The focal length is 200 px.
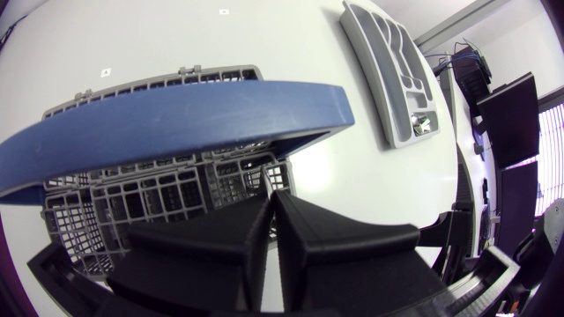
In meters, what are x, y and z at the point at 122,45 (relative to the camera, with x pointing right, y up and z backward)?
(-0.251, 0.163, -0.229)

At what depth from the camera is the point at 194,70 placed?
0.14 m

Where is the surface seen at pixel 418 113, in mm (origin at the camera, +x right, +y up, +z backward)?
(364, 77, -405)

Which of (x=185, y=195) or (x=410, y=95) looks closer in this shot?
(x=185, y=195)

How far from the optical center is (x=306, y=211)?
2.70 inches

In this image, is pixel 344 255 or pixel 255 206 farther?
pixel 255 206

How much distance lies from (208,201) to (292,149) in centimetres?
6.8

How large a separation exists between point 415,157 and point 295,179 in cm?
34.2

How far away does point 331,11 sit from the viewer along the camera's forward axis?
415 millimetres

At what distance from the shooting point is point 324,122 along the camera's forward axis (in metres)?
0.06

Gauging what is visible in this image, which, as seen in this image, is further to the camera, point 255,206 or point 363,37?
point 363,37

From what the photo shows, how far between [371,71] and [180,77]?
368mm

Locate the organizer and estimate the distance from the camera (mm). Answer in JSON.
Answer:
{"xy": [393, 71], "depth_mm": 378}

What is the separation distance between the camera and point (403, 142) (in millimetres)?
367

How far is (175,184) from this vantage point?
121 mm

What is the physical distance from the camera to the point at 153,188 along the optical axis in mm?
116

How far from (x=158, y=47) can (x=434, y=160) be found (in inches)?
27.80

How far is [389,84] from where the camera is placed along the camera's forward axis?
0.39m
